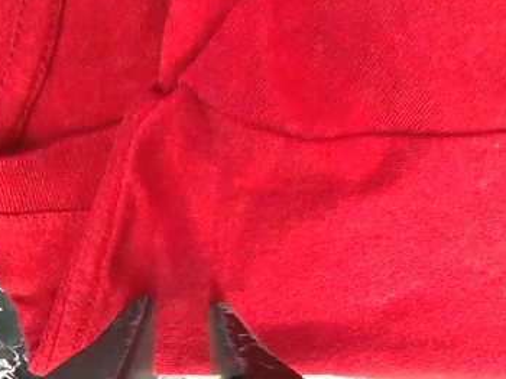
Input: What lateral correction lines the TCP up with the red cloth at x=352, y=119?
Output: Estimate: 3.7 centimeters to the right.
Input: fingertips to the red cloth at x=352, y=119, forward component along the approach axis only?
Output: About 1.9 centimeters.
